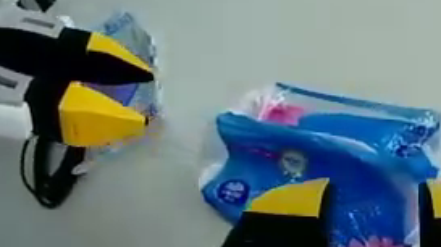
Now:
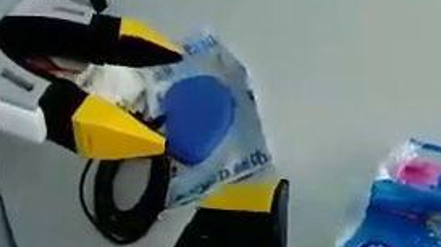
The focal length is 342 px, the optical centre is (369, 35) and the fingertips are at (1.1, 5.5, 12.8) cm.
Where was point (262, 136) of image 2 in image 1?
[156, 92]
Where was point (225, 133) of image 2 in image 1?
[133, 94]
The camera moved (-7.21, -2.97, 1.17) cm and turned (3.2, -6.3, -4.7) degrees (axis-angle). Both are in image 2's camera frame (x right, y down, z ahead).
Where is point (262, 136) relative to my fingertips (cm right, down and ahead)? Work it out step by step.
Same point in image 1: (156, 92)
Lens distortion: too large to triangulate
Depth by eye ≈ 25.0 cm
Right of the camera ≈ -8.3 cm
Down from the camera ≈ 7.9 cm
Offset = (right, down, depth) - fingertips = (-8.3, 7.9, 25.0) - (1.1, 5.5, 12.8) = (-9.4, 2.4, 12.2) cm
If I closed now, would that point be between the fingertips? no
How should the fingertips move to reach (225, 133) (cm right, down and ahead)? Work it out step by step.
Same point in image 1: (133, 94)
Lens distortion: too large to triangulate
Depth by eye ≈ 26.7 cm
Right of the camera ≈ -12.4 cm
Down from the camera ≈ 8.5 cm
Offset = (right, down, depth) - fingertips = (-12.4, 8.5, 26.7) - (1.1, 5.5, 12.8) = (-13.5, 3.0, 13.9) cm
If I closed now, would that point be between the fingertips? no
